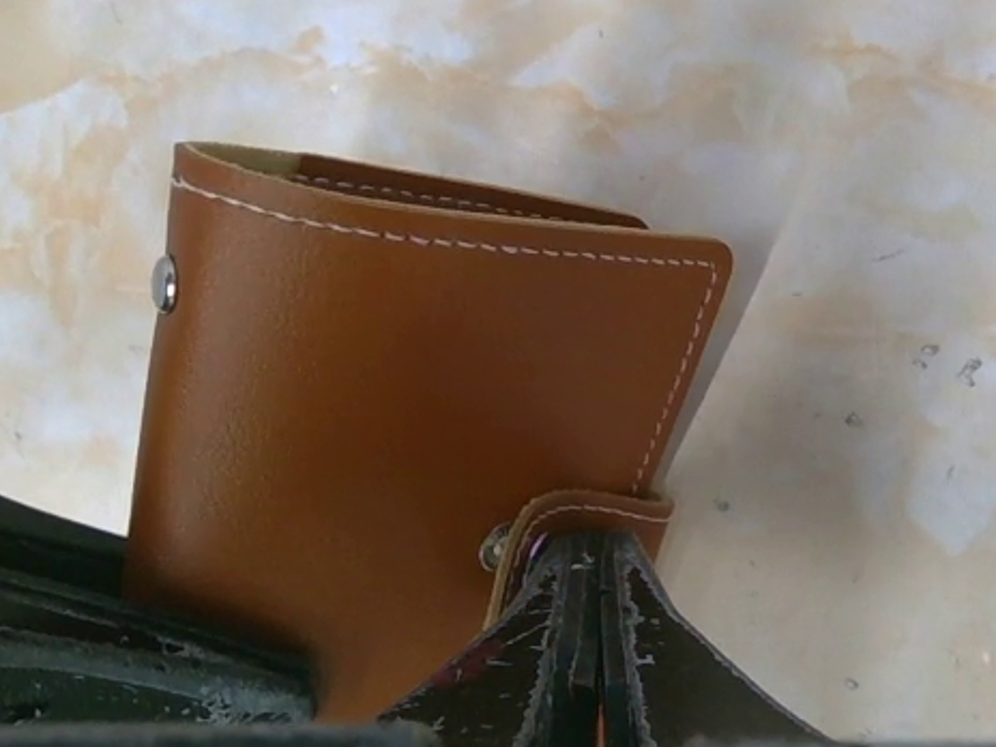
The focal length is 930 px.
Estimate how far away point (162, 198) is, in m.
0.192
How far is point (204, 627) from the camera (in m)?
0.120
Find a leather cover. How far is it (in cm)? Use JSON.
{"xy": [432, 335], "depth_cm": 11.6}
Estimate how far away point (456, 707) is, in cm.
7.9
